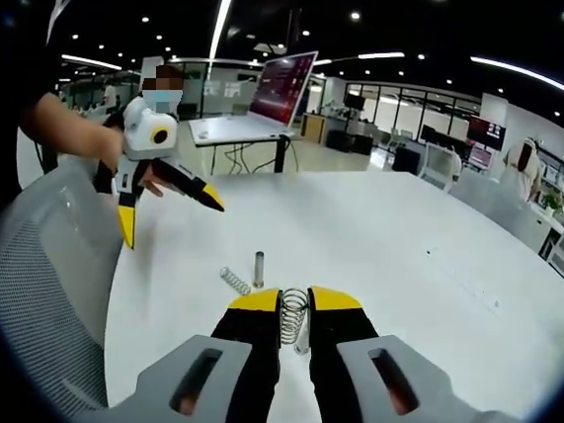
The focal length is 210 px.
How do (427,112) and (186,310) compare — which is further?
(427,112)

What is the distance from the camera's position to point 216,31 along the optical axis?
3193mm

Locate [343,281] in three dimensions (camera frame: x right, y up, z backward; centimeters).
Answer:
(9.6, -11.1, -30.9)

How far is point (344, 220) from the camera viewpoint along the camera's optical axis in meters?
0.478

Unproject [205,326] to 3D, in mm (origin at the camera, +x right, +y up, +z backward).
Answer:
(-91, -139, -212)

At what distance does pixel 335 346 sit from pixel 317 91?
20.641 ft

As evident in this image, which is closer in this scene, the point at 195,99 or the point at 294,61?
the point at 294,61

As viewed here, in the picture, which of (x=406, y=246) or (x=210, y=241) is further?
(x=406, y=246)

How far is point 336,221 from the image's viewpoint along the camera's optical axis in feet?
1.542

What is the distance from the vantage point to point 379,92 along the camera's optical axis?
4.821m

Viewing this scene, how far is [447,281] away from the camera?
0.304 m

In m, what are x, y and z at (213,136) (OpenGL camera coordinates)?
(-0.166, 0.178, -0.466)

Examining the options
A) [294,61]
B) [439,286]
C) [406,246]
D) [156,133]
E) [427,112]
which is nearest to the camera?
[156,133]

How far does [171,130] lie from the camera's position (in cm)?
24.1

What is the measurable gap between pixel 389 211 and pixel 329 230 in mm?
245

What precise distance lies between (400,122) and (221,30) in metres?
5.225

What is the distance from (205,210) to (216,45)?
5.728 m

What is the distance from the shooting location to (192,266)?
294 millimetres

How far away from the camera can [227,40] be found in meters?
3.804

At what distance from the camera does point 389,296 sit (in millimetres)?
280

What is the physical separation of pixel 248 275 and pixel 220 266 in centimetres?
4.6

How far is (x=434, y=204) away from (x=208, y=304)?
82.9 centimetres

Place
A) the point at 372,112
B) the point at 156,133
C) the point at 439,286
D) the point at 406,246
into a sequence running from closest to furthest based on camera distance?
1. the point at 156,133
2. the point at 439,286
3. the point at 406,246
4. the point at 372,112
